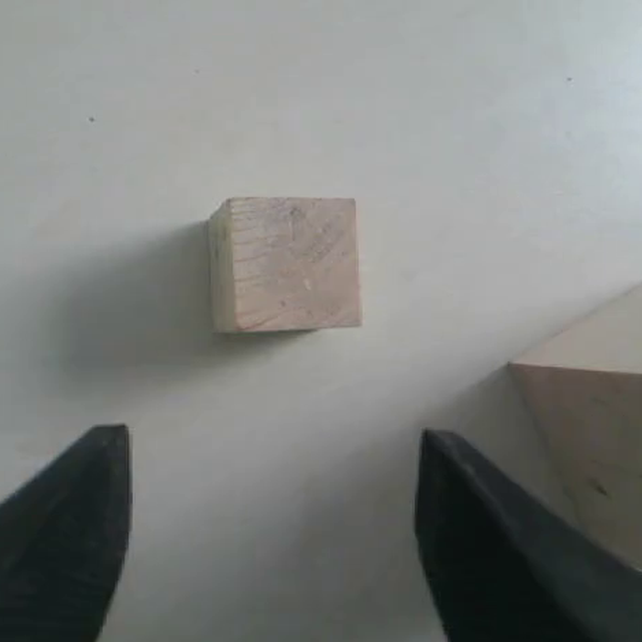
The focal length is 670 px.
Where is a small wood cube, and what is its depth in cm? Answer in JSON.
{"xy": [285, 274], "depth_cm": 18.9}
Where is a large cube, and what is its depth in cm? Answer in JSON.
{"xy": [620, 389], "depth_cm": 20.7}
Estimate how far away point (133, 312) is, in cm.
21.7
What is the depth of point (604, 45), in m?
0.273
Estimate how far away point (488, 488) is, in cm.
9.5
